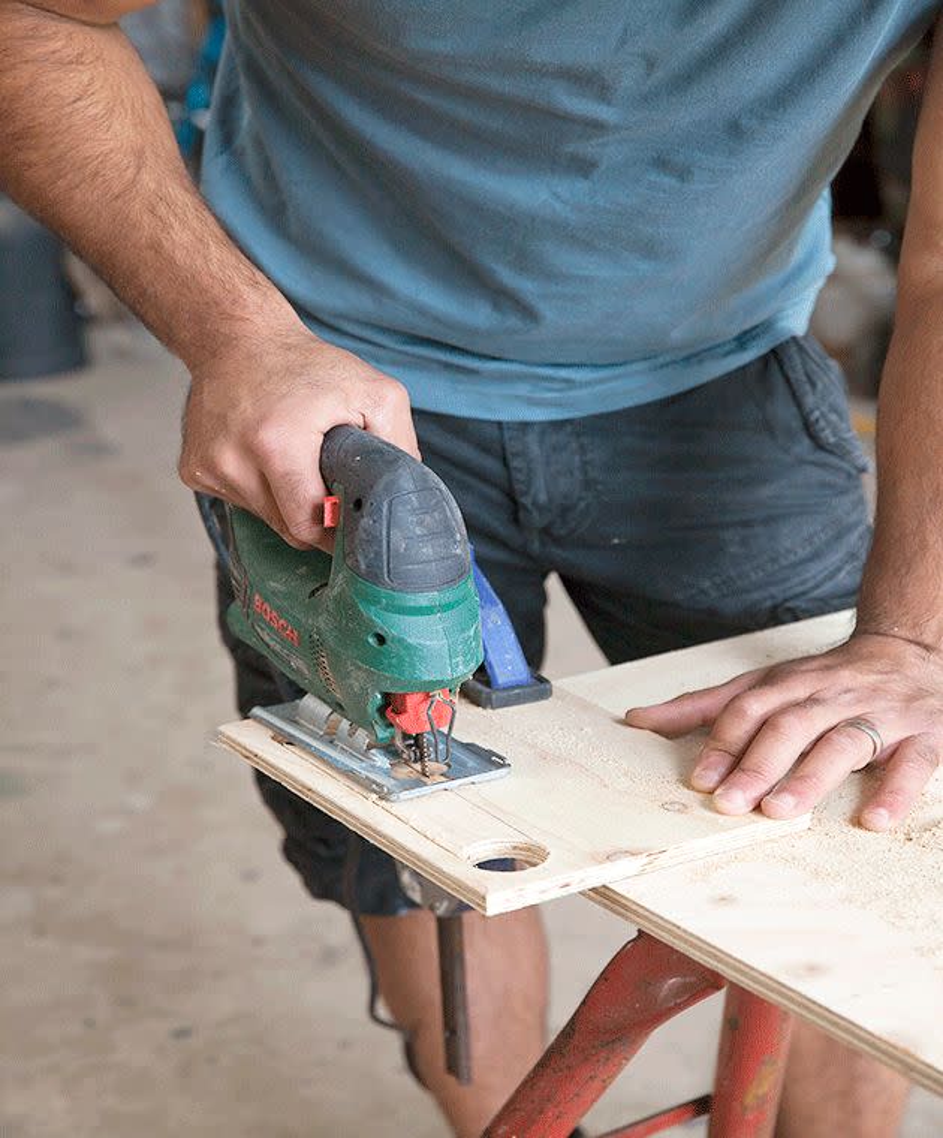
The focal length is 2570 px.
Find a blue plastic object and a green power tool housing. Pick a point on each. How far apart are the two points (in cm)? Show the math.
Blue plastic object: at (500, 658), depth ≈ 141.6 cm
Green power tool housing: at (365, 607), depth ≈ 129.2 cm
Difference across the image ≈ 7.5 cm
Depth difference = 141.6 - 129.2 = 12.4 cm
Distance = √(difference across the image² + depth difference²) = √(7.5² + 12.4²) = 14.5 cm
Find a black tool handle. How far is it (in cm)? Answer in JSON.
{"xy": [394, 514], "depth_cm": 127.3}
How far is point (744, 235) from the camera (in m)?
1.548
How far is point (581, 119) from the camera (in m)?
1.454
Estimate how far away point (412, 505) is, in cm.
127.8
